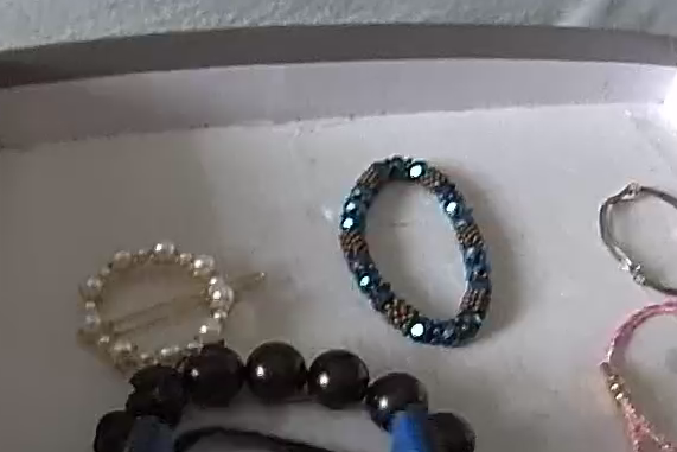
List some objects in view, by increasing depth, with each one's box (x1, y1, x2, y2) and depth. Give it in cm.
- pearl bracelet: [78, 240, 237, 374], 17.8 cm
- blue beaded bracelet: [339, 157, 491, 346], 19.4 cm

